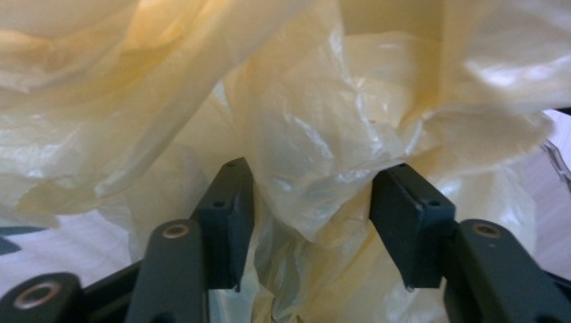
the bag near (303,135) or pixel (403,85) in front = the bag near (303,135)
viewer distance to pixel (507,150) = 10.5 centimetres
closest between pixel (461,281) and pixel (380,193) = pixel (461,281)
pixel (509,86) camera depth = 9.2 centimetres
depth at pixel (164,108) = 11.4 centimetres
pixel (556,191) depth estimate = 37.9 centimetres
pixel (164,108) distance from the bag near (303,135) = 6.4 centimetres
